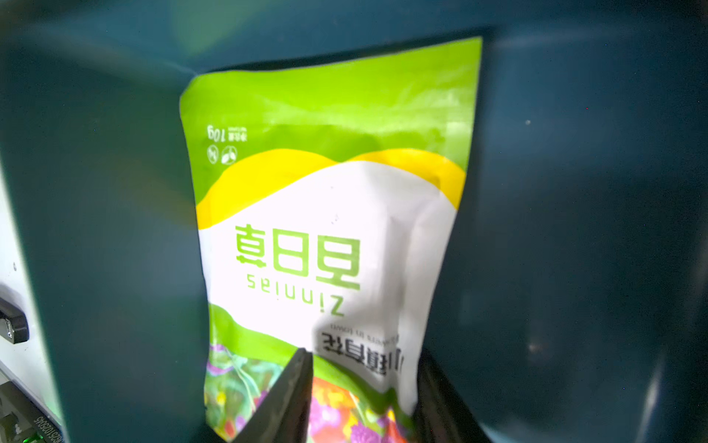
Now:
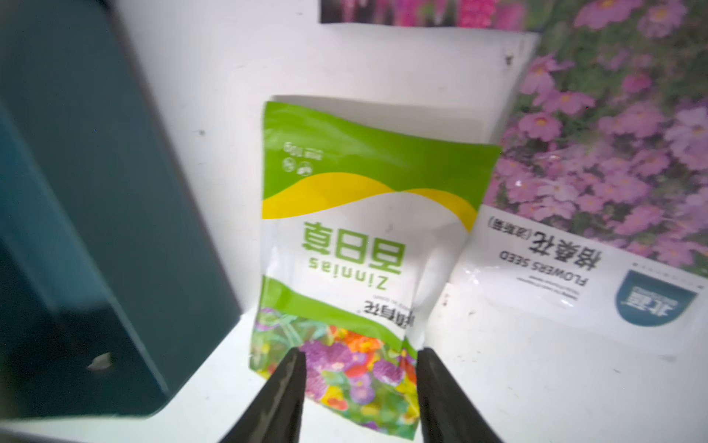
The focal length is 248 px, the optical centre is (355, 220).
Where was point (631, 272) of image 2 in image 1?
out of view
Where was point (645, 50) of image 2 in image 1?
out of view
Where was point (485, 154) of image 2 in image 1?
moved
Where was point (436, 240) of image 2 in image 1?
moved
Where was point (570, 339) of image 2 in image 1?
out of view
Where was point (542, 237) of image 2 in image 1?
out of view
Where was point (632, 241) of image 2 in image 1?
out of view
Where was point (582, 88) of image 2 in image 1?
out of view
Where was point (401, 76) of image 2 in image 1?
out of view
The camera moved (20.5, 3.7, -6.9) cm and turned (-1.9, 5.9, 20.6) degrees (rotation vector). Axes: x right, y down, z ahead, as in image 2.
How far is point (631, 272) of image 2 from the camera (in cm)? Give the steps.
Match in image 1: out of view, so can't triangulate
Depth: about 11.5 cm
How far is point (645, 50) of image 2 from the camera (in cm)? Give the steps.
Match in image 1: out of view, so can't triangulate
Depth: about 9.4 cm
